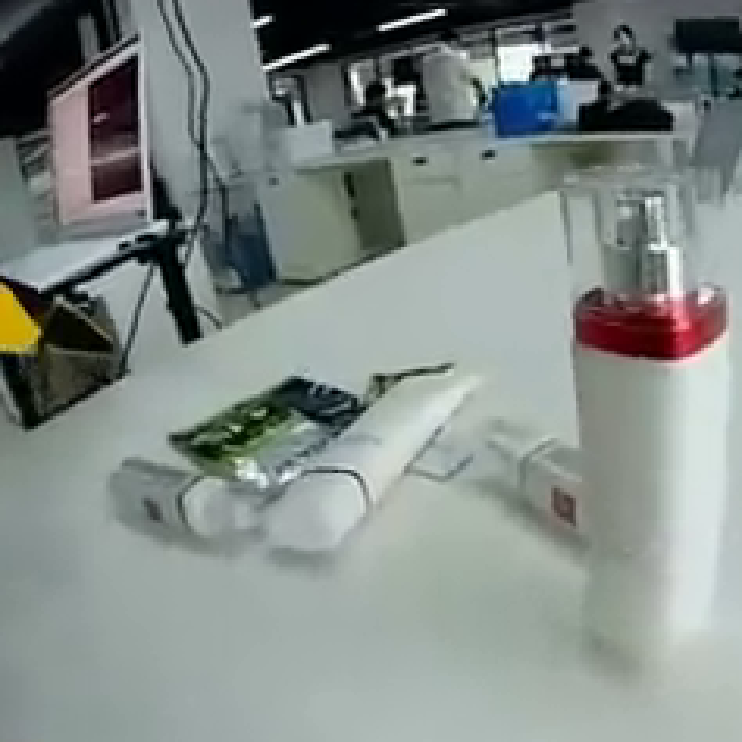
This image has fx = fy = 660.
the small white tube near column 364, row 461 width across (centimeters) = 4.1
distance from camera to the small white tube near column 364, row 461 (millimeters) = 338
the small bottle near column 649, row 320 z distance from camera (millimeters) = 162
